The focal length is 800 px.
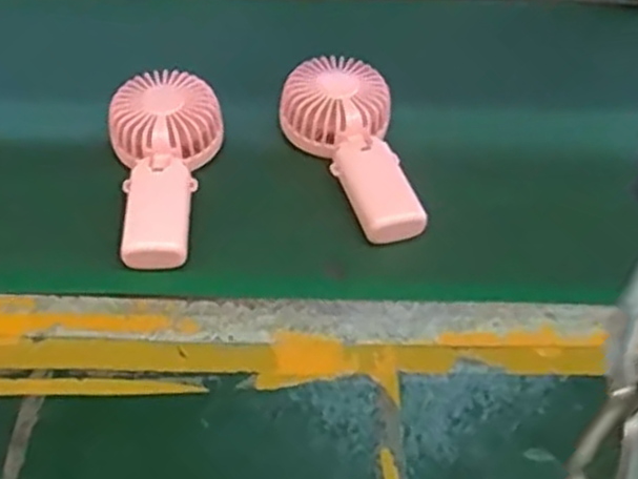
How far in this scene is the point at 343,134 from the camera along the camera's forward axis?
62.3 centimetres

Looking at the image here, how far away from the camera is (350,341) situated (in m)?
0.51

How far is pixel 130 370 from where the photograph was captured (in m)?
0.49

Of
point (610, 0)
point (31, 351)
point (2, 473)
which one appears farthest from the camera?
point (610, 0)

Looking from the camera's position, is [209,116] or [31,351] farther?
[209,116]

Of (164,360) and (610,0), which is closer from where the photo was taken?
(164,360)

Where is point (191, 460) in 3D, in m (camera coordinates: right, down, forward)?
(-0.072, 0.126, 0.451)

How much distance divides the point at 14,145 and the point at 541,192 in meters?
0.42

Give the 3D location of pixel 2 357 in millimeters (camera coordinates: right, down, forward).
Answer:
(-198, 74, 491)

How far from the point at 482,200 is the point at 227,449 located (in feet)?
1.00

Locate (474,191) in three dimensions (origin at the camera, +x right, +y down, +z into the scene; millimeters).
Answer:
(125, -39, 652)

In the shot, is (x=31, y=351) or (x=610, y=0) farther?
(x=610, y=0)

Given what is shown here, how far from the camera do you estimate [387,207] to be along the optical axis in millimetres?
572

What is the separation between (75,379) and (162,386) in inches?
2.13

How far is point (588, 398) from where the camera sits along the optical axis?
0.49 meters

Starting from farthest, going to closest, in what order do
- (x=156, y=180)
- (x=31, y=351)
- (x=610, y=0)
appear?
(x=610, y=0), (x=156, y=180), (x=31, y=351)

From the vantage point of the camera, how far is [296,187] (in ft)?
2.05

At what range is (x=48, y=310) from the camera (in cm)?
52.1

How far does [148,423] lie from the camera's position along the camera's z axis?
1.537 ft

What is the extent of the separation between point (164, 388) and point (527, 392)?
22.1 centimetres

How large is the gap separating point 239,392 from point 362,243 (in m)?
0.16

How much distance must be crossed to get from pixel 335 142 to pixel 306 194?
0.05m

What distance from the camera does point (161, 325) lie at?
0.52 m
